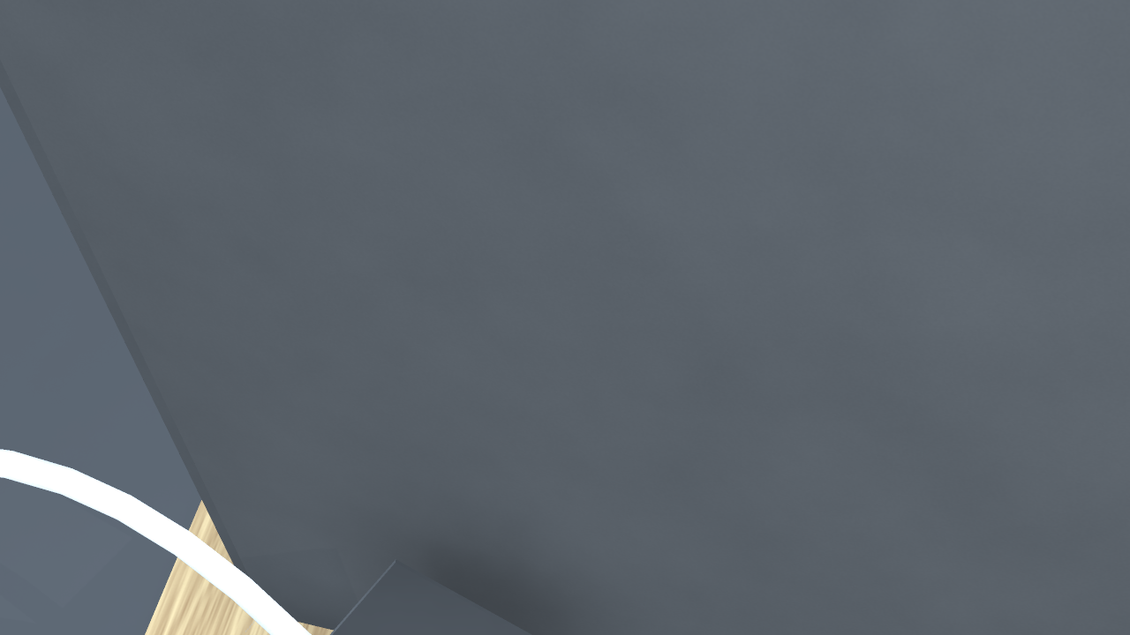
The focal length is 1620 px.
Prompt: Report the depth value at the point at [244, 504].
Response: 0.564 meters

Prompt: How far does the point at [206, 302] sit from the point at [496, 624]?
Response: 0.137 meters

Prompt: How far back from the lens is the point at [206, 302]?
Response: 0.481 meters

